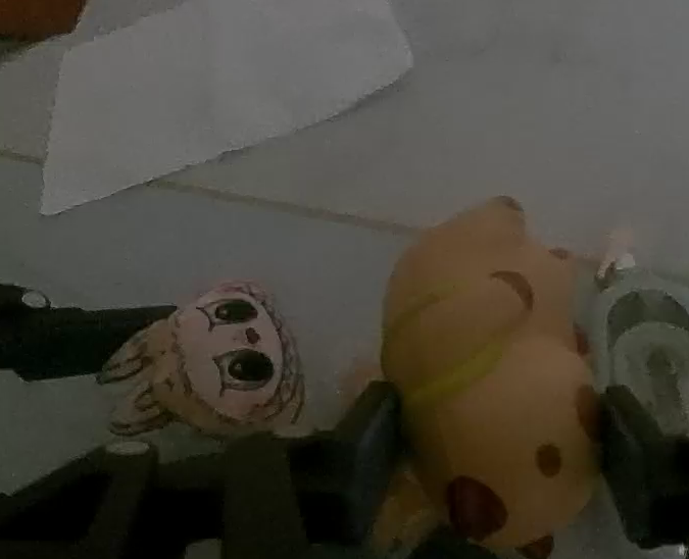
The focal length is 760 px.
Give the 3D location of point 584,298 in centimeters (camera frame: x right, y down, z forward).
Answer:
(7.2, 0.6, 22.2)

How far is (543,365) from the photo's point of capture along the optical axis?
0.443 feet

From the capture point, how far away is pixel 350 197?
268mm

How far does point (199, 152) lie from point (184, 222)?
0.03 metres

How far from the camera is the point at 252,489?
90mm

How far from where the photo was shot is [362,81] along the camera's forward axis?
0.976 ft

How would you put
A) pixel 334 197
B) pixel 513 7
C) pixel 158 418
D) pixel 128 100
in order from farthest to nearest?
1. pixel 128 100
2. pixel 513 7
3. pixel 334 197
4. pixel 158 418

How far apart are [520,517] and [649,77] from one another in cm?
19.9

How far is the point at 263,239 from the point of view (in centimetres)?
26.9

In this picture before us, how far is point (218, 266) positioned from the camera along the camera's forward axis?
0.878 ft

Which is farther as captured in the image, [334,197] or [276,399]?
[334,197]

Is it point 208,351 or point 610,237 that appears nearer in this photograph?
point 208,351

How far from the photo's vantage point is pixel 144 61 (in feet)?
1.13

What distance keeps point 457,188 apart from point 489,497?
0.15 metres

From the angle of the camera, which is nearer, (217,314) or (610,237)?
(217,314)

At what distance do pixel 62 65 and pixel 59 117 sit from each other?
4.1 centimetres

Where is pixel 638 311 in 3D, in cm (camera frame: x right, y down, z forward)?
(8.2, 1.0, 20.2)

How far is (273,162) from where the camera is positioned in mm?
287

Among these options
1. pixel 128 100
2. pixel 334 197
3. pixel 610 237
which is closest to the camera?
pixel 610 237

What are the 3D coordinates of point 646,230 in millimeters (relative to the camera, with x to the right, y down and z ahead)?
(97, -16, 232)

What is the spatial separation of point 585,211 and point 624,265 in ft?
0.09

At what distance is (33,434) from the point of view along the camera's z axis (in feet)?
0.83

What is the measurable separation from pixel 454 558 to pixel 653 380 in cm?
7.2
